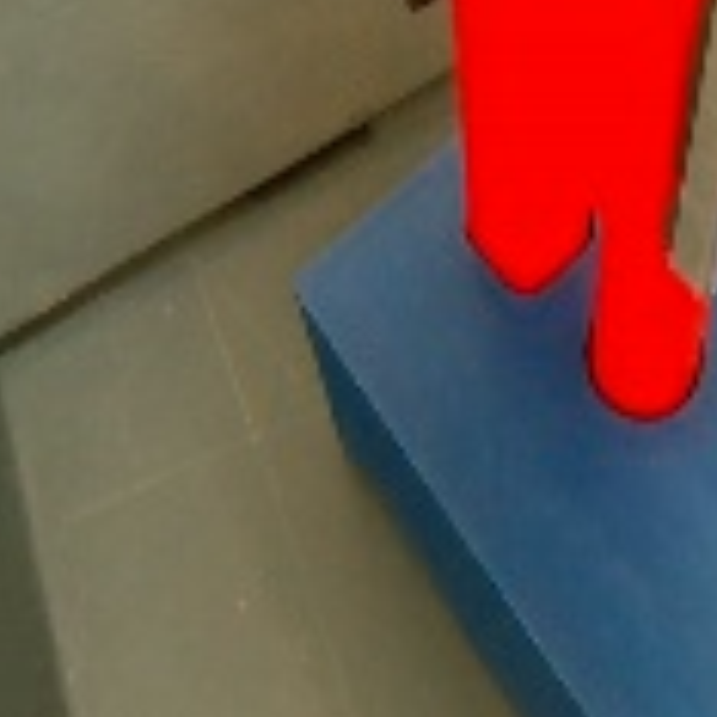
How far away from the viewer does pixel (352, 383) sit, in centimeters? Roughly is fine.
20
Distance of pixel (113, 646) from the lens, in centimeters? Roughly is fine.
23
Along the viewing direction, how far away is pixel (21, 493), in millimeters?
251
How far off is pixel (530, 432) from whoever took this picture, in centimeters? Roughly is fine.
18
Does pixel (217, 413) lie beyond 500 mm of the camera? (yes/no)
No.
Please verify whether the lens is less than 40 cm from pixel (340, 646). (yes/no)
Yes.
